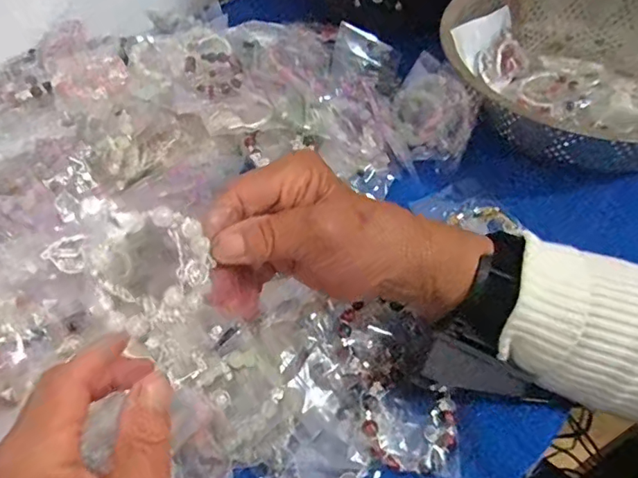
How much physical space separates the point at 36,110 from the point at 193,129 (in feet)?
0.438

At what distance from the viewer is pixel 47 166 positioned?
1.267 feet

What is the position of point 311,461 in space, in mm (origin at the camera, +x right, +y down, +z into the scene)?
(-5, 131, 304)

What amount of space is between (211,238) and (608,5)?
0.515 meters

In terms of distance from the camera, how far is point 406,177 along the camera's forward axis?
1.477ft

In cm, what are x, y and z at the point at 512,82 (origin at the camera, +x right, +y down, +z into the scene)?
(19.2, -15.6, 51.3)

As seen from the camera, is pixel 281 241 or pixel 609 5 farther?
pixel 609 5

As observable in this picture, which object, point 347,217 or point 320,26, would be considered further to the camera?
point 320,26

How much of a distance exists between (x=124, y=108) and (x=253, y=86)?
11.0cm

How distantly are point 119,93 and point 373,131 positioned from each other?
0.734ft

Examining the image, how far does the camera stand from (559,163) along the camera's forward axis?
1.381 feet

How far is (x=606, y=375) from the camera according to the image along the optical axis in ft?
0.965

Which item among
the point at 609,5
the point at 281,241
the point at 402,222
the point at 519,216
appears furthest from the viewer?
the point at 609,5

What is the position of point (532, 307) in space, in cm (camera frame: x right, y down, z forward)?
(11.9, 3.8, 28.7)

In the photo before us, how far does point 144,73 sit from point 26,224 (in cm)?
18.2

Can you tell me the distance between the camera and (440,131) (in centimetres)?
44.7

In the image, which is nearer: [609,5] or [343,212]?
[343,212]

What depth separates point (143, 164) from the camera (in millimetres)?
446

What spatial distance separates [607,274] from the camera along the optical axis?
0.297 m

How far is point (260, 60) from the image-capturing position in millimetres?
495

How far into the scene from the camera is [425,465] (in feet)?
0.976

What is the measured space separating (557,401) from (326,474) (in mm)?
151

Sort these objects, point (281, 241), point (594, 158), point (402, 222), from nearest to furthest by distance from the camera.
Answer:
point (281, 241) < point (402, 222) < point (594, 158)
